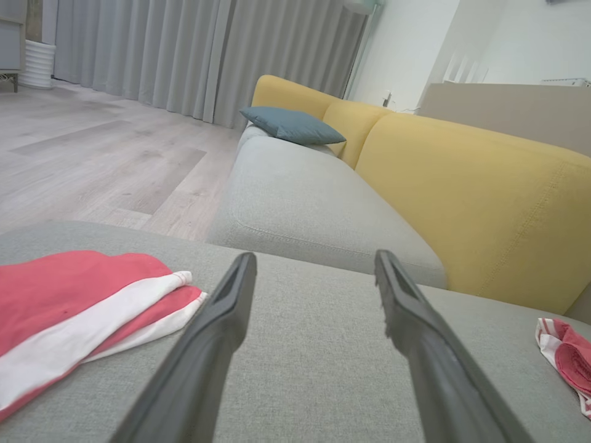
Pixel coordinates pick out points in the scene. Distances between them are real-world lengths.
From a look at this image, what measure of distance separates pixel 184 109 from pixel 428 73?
8.757 feet

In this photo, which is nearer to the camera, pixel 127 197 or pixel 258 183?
pixel 258 183

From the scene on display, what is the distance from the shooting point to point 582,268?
2.087ft

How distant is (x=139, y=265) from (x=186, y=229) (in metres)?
0.927

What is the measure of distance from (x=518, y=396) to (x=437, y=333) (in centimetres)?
33.7

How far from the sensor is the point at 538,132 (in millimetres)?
958

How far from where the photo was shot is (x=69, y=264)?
0.885ft

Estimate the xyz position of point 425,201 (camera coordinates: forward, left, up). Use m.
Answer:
(0.940, -0.413, 0.064)

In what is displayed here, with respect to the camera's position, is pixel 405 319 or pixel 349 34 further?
pixel 349 34

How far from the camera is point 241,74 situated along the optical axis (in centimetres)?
340.7

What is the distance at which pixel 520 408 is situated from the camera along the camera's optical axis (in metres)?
0.271

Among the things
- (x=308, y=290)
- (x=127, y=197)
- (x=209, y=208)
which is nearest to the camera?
(x=308, y=290)

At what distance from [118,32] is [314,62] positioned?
2009mm

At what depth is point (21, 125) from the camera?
1.713 m

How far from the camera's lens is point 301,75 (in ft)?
11.351

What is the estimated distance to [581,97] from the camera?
2.734ft

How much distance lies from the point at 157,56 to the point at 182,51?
0.267 m

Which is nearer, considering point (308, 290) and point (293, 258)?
point (308, 290)

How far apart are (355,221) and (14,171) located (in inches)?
53.33

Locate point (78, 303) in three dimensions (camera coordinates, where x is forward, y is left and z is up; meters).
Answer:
(0.239, 0.170, -0.064)

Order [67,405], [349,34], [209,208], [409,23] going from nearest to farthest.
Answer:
[67,405], [209,208], [409,23], [349,34]

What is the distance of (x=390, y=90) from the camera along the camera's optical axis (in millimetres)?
2235

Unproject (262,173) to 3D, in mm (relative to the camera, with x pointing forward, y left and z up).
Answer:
(885, 94, 139)
